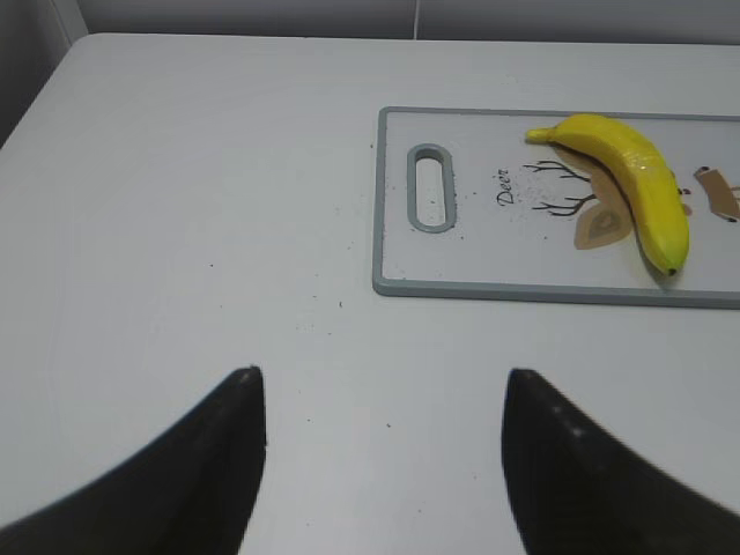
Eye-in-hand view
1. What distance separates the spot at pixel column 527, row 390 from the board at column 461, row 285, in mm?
321 millimetres.
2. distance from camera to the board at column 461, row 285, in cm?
42.5 centimetres.
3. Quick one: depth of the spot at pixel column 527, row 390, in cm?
10.6 centimetres.
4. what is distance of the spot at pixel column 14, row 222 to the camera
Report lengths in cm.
46.8 centimetres.
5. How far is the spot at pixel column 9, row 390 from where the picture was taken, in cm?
37.3 centimetres.
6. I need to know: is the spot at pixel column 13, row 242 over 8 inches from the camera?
Yes.
